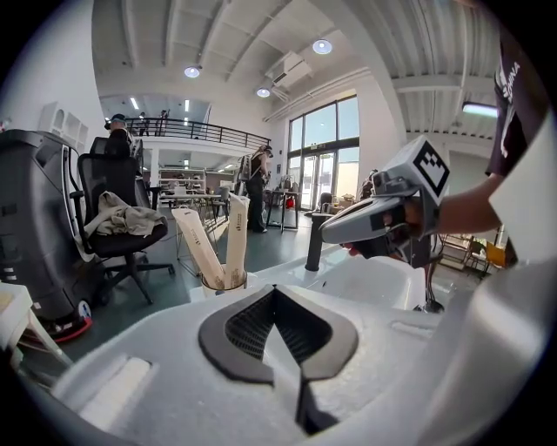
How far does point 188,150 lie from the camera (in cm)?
437.8

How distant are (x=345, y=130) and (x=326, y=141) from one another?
81.4 centimetres

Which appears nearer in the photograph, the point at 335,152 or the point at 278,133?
the point at 335,152

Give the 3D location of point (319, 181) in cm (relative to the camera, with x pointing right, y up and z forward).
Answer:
(173.5, 154.3, 491.5)

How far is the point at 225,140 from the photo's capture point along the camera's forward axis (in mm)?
5181

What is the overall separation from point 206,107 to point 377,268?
7299 millimetres

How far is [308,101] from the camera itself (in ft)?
13.76

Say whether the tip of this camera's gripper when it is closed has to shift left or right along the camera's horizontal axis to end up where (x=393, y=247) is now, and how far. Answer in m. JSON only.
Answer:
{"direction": "right", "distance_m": 0.164}

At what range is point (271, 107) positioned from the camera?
5664 mm

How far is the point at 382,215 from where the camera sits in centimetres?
12.4

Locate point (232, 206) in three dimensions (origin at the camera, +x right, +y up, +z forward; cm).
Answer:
(-6.9, 2.4, 20.5)

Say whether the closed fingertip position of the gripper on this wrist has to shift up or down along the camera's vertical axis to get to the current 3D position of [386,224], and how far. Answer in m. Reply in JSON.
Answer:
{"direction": "up", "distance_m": 0.049}

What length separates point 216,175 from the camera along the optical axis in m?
5.62

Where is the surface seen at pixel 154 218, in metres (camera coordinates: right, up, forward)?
(-0.860, 0.019, 0.743)

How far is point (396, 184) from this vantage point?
127 millimetres

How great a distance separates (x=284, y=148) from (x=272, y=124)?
5.934 ft

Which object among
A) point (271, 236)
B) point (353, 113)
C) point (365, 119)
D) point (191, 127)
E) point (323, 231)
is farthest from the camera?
point (191, 127)

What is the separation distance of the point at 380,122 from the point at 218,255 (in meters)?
4.84

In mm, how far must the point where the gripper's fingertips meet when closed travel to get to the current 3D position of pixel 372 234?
110

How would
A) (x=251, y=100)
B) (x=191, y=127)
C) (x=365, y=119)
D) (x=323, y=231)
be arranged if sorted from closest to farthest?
1. (x=323, y=231)
2. (x=365, y=119)
3. (x=191, y=127)
4. (x=251, y=100)

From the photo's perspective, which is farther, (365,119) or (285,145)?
(285,145)

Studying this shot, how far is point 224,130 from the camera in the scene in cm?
501.1

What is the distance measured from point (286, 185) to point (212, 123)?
431.9 cm

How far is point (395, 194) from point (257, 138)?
23.449 feet

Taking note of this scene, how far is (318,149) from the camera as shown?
4732 millimetres

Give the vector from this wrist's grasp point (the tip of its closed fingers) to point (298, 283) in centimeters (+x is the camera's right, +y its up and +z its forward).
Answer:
(5.4, -12.0, 23.2)
